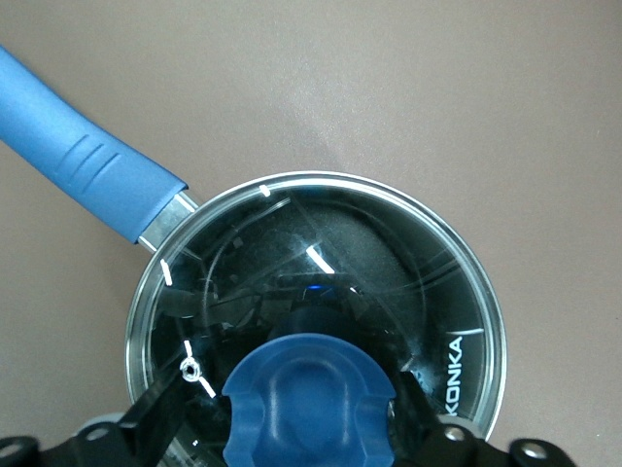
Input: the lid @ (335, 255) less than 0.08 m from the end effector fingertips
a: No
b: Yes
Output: b
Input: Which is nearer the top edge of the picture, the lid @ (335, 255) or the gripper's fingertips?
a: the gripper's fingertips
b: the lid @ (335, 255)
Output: b
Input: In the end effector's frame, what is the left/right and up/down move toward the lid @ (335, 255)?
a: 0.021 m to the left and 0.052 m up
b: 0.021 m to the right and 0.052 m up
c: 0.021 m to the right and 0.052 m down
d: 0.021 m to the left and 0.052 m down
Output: b
